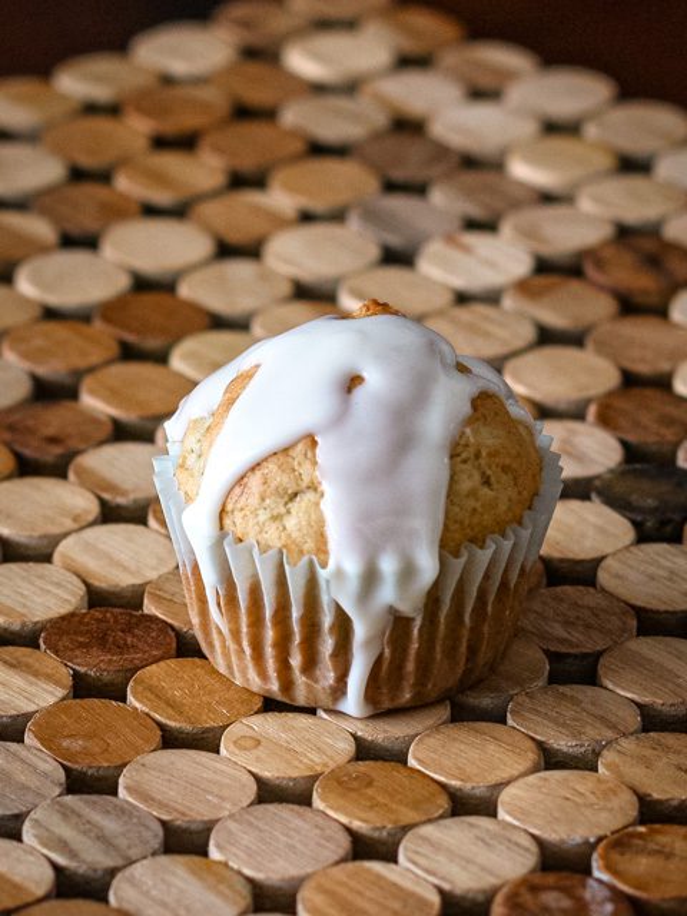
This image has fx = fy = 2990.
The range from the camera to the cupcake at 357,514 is 49.1 cm.
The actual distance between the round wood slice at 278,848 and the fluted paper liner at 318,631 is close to 4.1 cm.
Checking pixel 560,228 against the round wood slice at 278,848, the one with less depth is the round wood slice at 278,848.
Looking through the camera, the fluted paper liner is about 50.3 cm away.
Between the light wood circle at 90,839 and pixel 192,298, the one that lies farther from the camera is pixel 192,298.
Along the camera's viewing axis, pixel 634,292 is 63.8 cm out.
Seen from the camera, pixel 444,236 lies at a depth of 65.8 cm.
